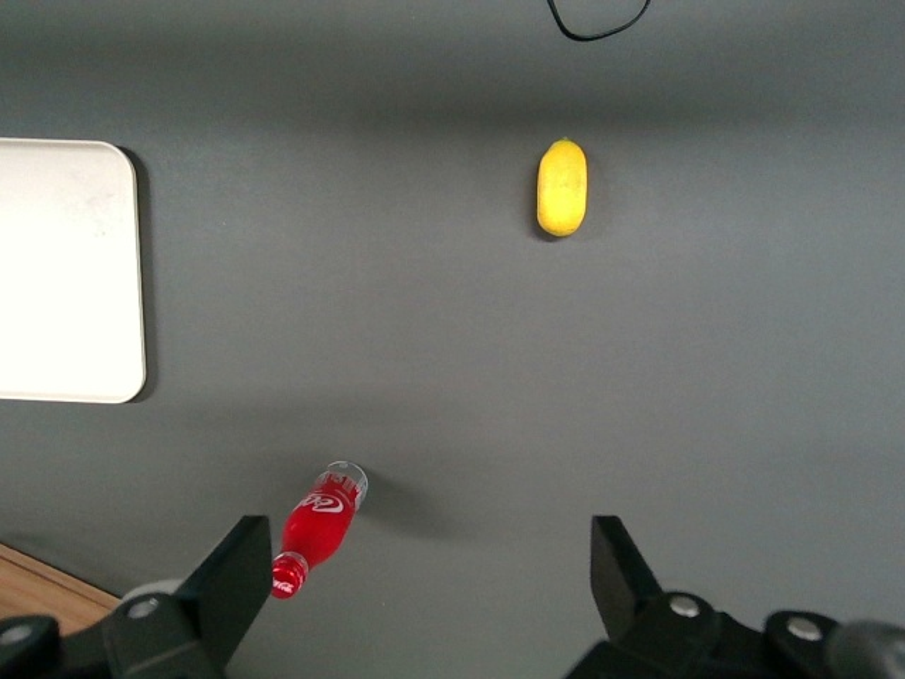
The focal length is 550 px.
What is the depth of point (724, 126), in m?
0.530
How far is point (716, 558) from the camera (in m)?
0.591
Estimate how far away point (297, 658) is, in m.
0.617
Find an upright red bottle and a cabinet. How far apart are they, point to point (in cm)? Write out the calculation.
Upright red bottle: pixel (318, 526), depth ≈ 46.3 cm
Cabinet: pixel (44, 587), depth ≈ 59.8 cm
Offset across the image ≈ 35.8 cm
Depth offset = 59.8 - 46.3 = 13.5 cm
Distance = sqrt(offset across the image^2 + depth offset^2) = sqrt(35.8^2 + 13.5^2) = 38.3 cm
